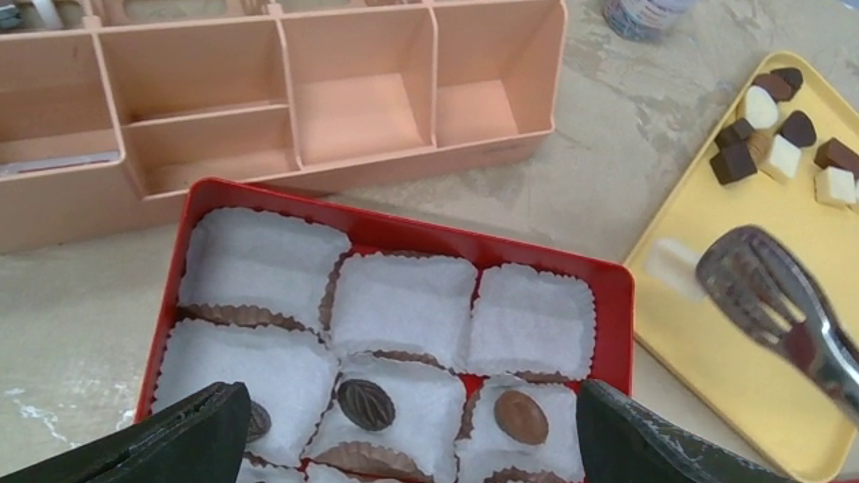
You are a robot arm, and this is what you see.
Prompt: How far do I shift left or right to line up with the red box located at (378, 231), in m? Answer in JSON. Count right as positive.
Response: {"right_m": -0.03}

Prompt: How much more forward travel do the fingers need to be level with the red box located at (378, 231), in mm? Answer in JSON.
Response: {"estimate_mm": 168}

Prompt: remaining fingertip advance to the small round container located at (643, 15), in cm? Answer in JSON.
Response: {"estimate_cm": 36}

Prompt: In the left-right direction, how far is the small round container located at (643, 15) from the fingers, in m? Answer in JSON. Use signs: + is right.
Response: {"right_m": 0.16}

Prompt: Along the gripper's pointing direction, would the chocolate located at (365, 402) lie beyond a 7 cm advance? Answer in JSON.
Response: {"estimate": true}

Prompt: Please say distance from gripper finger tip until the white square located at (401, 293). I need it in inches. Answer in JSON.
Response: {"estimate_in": 8}

